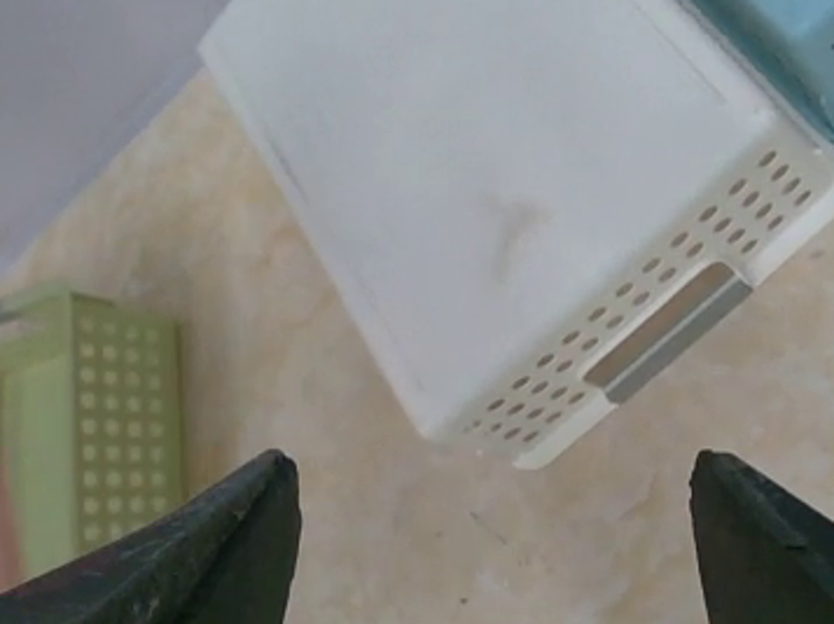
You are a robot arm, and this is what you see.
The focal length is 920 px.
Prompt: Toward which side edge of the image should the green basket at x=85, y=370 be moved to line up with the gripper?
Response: right

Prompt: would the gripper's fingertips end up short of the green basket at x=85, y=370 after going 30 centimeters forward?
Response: no

